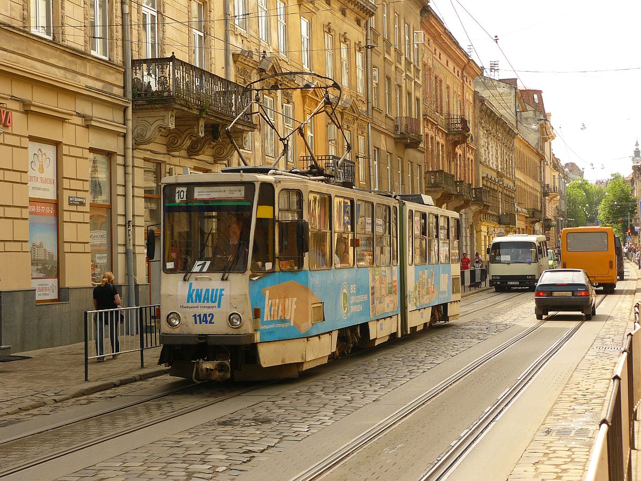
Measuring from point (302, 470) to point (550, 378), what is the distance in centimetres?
632

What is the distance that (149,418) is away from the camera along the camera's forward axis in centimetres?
989

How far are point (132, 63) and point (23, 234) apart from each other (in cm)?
581

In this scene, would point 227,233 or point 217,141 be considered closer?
point 227,233

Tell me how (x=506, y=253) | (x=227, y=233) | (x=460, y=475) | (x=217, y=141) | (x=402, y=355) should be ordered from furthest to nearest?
(x=506, y=253)
(x=217, y=141)
(x=402, y=355)
(x=227, y=233)
(x=460, y=475)

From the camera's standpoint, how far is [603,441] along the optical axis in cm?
407

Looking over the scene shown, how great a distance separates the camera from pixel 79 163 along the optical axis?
19.4 meters

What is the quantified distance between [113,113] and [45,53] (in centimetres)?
285

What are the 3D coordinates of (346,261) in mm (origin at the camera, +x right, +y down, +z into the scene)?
(424, 336, 14508)

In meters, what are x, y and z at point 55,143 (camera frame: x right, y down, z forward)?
(-5.61, -2.05, 18.77)

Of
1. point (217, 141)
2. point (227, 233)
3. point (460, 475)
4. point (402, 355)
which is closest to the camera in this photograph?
point (460, 475)

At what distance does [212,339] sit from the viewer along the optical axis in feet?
38.5

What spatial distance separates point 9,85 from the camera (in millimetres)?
17016

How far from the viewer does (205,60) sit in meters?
24.9

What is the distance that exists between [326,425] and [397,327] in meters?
8.66

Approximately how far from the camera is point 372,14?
133 feet

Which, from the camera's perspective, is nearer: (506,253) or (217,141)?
(217,141)

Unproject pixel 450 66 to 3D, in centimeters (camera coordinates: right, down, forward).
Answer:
(862, -1156, 5875)

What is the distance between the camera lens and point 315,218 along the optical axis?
1319 centimetres

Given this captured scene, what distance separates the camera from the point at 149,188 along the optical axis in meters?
22.3

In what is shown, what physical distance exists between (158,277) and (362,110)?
746 inches

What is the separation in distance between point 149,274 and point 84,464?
14.9 meters

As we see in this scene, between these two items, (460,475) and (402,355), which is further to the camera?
(402,355)
